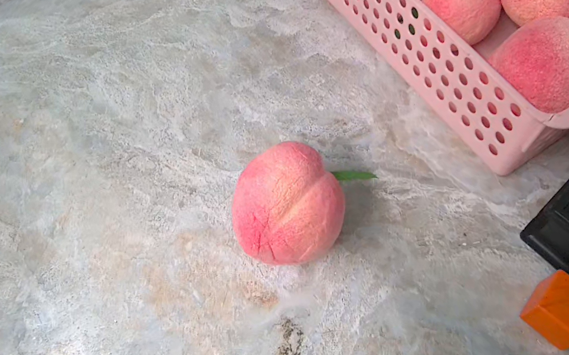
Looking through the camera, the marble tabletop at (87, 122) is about 14.5 inches away.
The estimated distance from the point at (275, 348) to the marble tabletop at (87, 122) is 10.1 inches.
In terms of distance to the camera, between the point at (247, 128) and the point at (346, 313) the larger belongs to the point at (247, 128).
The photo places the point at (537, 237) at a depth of 10.7 inches.
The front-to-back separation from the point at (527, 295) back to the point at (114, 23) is 6.5 inches.
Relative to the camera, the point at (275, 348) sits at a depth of 10.3 inches.
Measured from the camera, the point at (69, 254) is 12.2 inches away.
